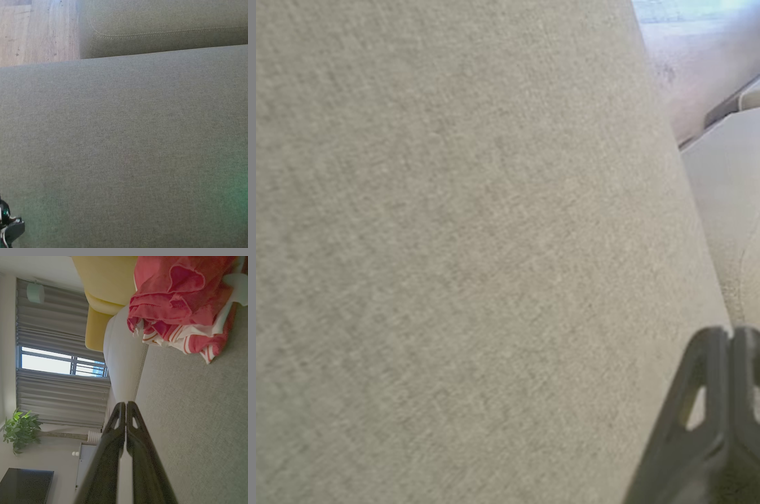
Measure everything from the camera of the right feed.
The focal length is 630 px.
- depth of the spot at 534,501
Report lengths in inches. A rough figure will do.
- 7 in
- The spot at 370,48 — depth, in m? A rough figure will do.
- 0.18 m
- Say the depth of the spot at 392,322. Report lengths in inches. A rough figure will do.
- 6 in
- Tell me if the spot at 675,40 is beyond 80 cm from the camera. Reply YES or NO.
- YES
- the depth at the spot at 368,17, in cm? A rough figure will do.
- 18 cm
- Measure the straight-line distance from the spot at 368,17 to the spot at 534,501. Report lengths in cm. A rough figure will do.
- 14 cm
